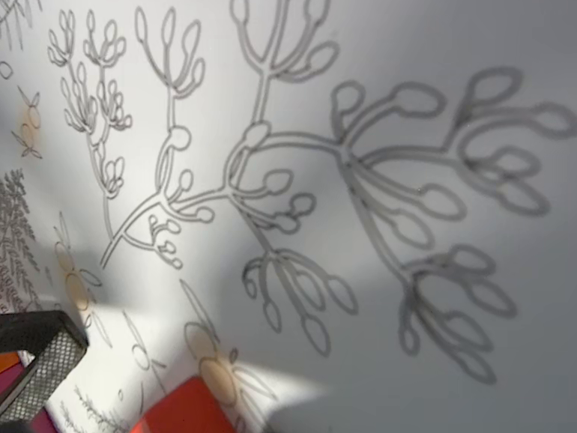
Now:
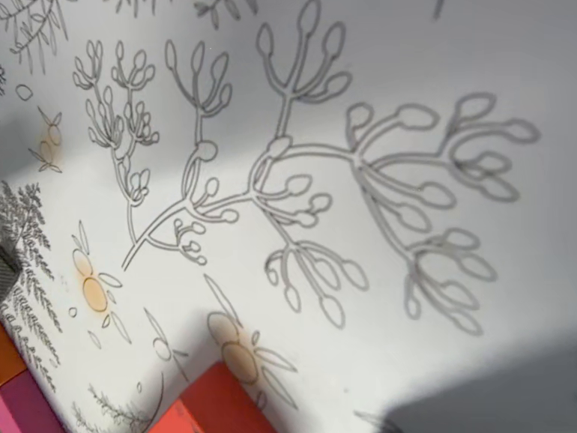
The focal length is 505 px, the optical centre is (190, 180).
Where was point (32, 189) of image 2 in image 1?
[17, 175]
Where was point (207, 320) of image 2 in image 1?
[183, 330]
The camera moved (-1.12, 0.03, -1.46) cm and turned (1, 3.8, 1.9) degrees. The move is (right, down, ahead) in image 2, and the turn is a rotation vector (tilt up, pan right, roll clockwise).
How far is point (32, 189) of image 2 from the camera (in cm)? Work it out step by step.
In image 1: (17, 175)
Lens distortion: small
Corrected for the turn = (17, 175) rotated by (-1, -3.8, -1.9) degrees = (-21, 190)
Parallax in x = -21 - 32 = -53 px
Pixels from centre = -21 - 190 = -211 px
Depth = (focal length · move right - pixels from centre · move ahead) / parallax = (505 · (-1.12) - (-211) · (-1.46)) / (-53) = (-565.6 - 308.06) / (-53) = -873.66 / (-53) = 16.5 cm
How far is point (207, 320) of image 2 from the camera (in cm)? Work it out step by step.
In image 1: (183, 330)
Lens distortion: small, but non-square pixels can throw off triangulation
Depth ≈ 12.0 cm
